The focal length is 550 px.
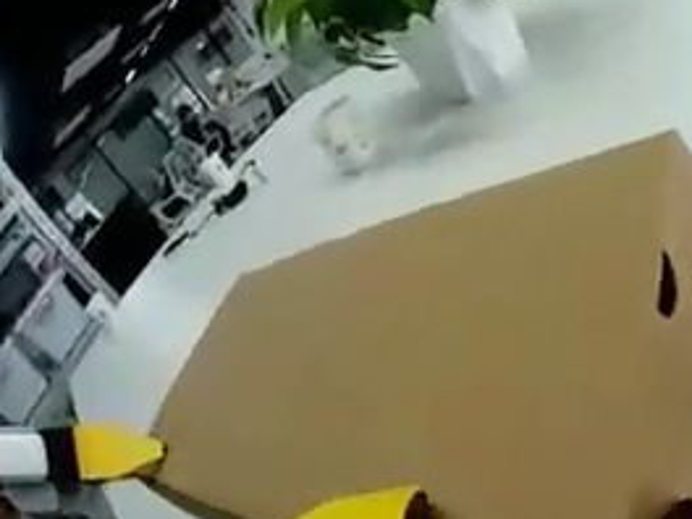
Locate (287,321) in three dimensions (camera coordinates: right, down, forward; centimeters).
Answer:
(-2.6, 2.6, 24.1)

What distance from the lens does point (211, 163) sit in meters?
1.56

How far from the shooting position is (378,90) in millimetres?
1055

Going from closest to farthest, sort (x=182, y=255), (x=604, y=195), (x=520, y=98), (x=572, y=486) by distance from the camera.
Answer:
(x=572, y=486)
(x=604, y=195)
(x=520, y=98)
(x=182, y=255)

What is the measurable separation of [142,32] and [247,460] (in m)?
6.41

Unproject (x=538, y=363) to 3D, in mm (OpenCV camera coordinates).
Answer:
(45, 25, 126)

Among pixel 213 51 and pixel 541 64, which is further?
pixel 213 51

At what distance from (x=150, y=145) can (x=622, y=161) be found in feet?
20.59

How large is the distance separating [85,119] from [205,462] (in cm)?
627.7

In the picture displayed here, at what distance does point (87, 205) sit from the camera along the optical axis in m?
5.57

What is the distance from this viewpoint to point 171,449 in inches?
10.62

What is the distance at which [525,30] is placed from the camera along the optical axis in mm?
738

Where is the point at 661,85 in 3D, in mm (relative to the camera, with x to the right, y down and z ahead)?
(240, -141, 368)

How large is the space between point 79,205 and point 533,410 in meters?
6.21

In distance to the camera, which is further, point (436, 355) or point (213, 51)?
point (213, 51)

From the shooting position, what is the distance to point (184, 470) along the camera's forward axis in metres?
0.24

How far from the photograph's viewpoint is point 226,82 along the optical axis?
18.801 feet

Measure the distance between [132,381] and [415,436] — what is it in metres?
0.76

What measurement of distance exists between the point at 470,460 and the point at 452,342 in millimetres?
39

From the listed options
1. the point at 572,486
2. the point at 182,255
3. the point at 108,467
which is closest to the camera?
the point at 572,486

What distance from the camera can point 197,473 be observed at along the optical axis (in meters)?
0.23

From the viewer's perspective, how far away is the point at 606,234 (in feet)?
0.45

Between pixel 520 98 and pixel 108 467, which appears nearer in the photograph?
pixel 108 467
